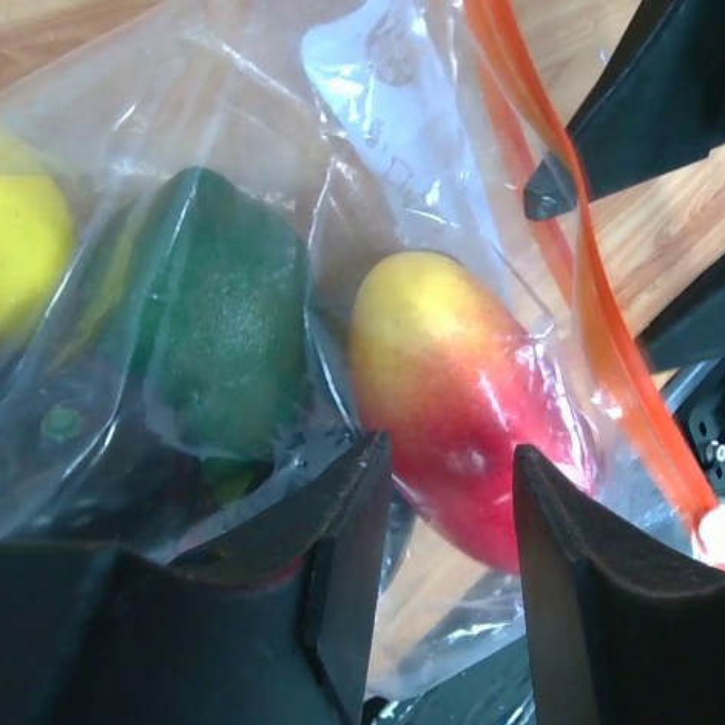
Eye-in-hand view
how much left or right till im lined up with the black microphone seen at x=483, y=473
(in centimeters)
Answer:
Not found.
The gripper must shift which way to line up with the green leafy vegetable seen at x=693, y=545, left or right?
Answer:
Not visible.
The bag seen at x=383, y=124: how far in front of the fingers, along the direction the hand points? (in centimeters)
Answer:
14.6 cm.
